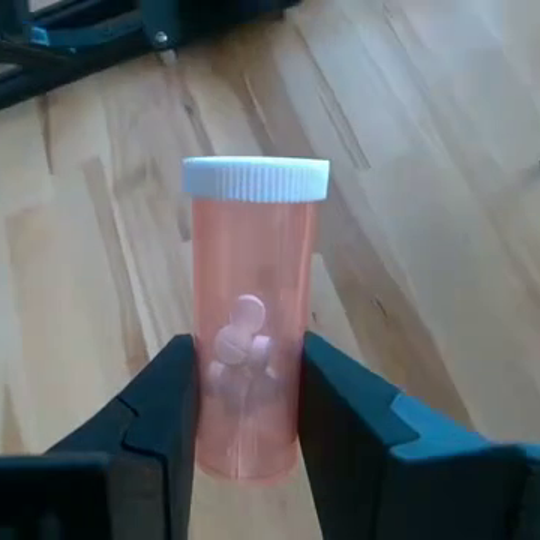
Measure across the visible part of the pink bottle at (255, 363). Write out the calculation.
Real size ≈ 6.2 cm
Opposite edges: (255, 158), (255, 480)
Apparent size = 480 − 158 = 322 px
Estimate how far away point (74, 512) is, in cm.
3.5
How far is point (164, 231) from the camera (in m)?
0.36
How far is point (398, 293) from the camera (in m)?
0.31
